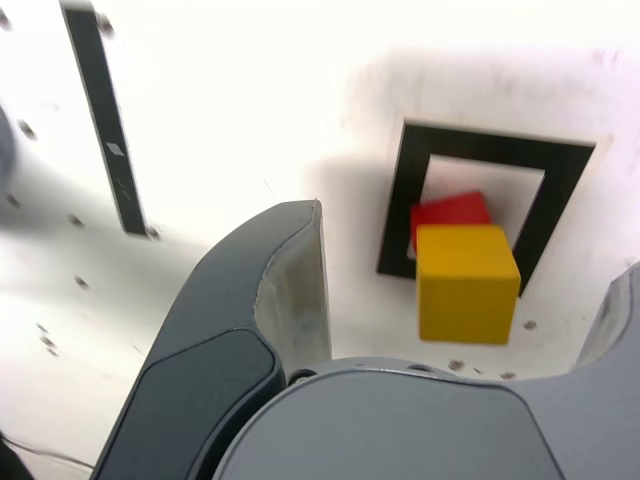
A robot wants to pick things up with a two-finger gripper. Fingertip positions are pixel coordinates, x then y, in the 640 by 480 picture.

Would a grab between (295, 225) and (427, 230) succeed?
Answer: No

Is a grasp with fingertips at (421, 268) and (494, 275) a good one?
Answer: No

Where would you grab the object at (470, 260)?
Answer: [[393, 271], [527, 273]]

